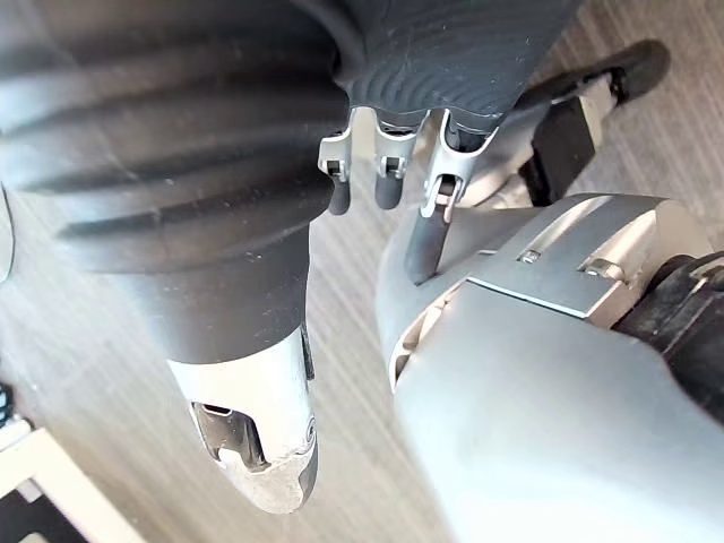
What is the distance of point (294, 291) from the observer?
0.07 meters

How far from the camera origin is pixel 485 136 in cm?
11.6

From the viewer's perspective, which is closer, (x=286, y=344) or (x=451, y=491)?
(x=286, y=344)

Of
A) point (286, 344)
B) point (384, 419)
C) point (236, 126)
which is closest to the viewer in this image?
point (236, 126)

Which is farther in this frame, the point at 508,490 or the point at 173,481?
the point at 173,481

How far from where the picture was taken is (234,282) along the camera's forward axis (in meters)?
0.06

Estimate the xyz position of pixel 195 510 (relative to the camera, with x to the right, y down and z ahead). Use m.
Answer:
(-0.481, 0.690, 1.049)

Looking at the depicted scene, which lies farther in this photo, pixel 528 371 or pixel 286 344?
pixel 528 371

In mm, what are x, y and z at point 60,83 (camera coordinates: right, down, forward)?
(-31, -22, 36)

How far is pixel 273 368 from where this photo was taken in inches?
2.70

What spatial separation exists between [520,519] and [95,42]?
0.12 metres

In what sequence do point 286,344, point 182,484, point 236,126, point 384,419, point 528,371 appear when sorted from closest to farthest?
point 236,126 → point 286,344 → point 528,371 → point 384,419 → point 182,484

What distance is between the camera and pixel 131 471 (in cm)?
108.2

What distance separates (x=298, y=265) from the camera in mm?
65

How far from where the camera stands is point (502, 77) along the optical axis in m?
0.08

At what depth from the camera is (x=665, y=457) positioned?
73mm

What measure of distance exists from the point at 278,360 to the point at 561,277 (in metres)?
0.10

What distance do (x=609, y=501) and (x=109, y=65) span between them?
0.12 m

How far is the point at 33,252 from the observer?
876mm

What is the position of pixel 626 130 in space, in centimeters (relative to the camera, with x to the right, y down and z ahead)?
(35.7, -20.2, 44.7)

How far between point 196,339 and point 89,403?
1.27 m

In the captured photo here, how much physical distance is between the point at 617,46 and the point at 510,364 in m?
0.53

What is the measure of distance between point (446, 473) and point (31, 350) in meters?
1.36
